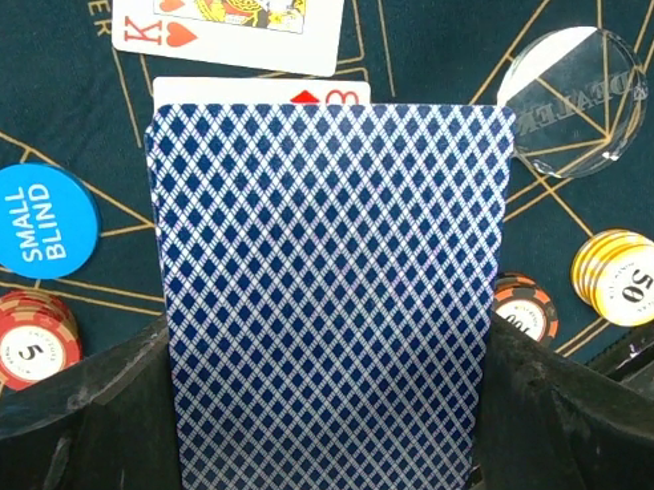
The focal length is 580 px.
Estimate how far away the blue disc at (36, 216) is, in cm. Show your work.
Actual size: about 4.9 cm
Edges: (36, 163), (36, 278)
Apparent size = 278 - 163 = 115 px
Depth = focal length * actual size / apparent size = 580 * 4.9 / 115 = 24.7 cm
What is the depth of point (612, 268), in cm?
25.9
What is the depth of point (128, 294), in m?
0.26
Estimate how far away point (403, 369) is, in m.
0.12
